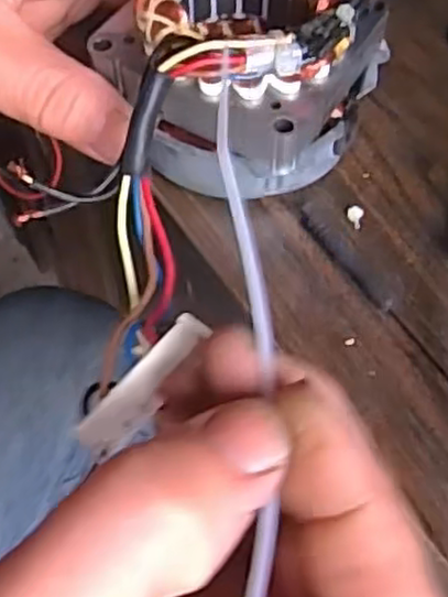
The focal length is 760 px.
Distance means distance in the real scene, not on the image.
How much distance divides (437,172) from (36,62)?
0.14 meters

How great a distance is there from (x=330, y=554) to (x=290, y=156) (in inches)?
4.85

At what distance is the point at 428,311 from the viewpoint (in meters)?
0.23

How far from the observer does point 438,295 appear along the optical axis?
233 mm

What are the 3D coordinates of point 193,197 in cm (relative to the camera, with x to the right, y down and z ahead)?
(-1.0, -3.3, 24.9)

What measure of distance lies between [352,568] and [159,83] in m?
0.13

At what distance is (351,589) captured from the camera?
0.12 metres

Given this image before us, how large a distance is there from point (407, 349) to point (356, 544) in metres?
0.11

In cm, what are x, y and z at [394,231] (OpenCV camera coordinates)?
(5.6, -2.2, 24.4)

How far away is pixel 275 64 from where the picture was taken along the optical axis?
201mm

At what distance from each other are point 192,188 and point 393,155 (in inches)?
2.87

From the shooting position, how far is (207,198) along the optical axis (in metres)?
0.25

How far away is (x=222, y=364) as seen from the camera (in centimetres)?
15.1

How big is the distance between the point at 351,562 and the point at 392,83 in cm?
20.0

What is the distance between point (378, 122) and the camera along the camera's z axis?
26.8cm

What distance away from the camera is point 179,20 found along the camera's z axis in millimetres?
207

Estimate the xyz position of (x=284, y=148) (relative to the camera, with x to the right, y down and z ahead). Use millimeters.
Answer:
(18, -44, 217)

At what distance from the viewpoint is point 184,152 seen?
0.23 metres
